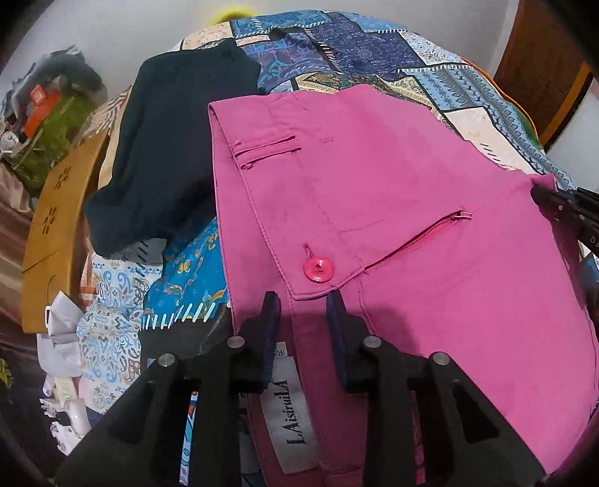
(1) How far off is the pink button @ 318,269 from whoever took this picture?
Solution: 119 millimeters
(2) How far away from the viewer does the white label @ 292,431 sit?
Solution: 75 millimeters
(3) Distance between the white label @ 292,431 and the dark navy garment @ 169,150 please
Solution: 249 millimeters
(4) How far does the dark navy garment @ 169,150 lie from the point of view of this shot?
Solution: 194 millimeters
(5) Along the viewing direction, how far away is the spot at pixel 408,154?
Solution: 159 millimeters
